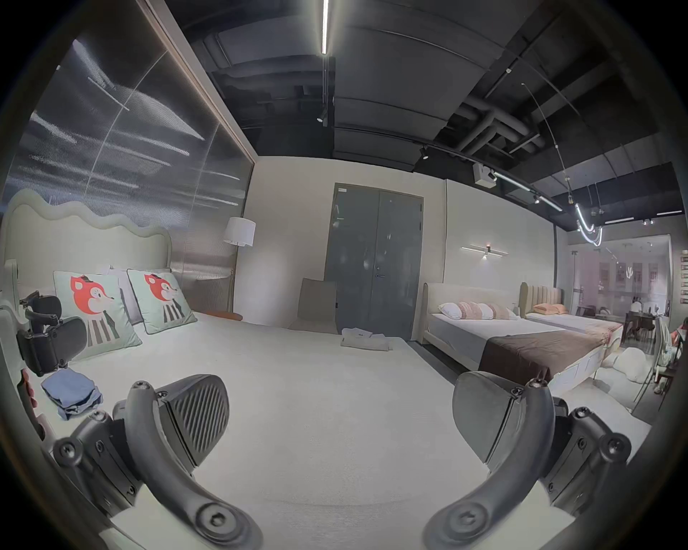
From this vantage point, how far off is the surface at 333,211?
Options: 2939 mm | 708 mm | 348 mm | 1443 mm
2939 mm
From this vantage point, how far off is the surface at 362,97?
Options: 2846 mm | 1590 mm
1590 mm
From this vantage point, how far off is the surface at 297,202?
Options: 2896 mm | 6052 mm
2896 mm
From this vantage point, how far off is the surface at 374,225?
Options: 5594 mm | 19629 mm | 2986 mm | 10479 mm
2986 mm
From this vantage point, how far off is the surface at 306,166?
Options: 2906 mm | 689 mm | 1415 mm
2906 mm
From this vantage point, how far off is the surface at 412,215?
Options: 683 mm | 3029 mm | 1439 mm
3029 mm
